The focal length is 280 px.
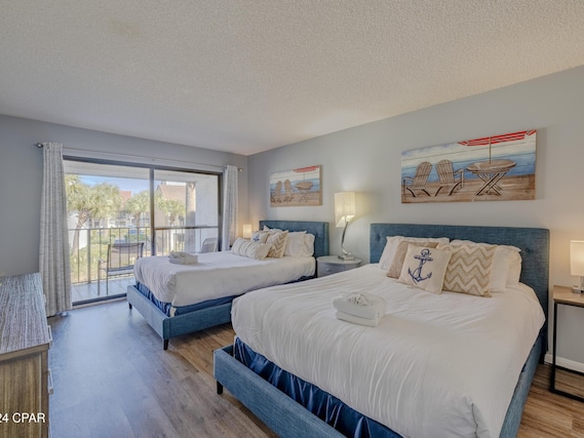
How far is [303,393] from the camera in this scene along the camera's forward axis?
1564 mm

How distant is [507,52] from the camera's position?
2.06 m

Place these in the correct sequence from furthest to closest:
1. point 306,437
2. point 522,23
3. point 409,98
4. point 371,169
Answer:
point 371,169 > point 409,98 > point 522,23 > point 306,437

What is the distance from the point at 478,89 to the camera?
8.78 ft

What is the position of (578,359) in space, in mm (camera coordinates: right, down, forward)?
(2405, 1180, 2311)

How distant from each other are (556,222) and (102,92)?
14.3 feet

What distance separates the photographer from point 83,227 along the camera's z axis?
4495 mm

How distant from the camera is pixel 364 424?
1283 mm

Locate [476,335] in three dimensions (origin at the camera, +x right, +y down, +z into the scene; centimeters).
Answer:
(90, 57, 136)

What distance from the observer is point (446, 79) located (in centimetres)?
248

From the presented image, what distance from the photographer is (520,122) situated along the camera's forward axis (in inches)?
99.6

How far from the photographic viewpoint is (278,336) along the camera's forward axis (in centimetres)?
168

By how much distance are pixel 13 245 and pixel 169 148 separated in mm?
2387

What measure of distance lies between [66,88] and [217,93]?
141 cm

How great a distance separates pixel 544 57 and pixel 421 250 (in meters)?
1.75

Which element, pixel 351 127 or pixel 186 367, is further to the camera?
pixel 351 127

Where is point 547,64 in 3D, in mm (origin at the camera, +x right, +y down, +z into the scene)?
(2048, -1242, 2211)

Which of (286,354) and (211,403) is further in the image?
(211,403)

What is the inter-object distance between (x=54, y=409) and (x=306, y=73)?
3.13 meters

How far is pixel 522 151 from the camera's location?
2499 mm

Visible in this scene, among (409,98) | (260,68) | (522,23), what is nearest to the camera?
(522,23)

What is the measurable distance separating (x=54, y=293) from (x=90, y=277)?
120 centimetres

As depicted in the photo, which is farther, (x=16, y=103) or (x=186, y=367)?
(x=16, y=103)
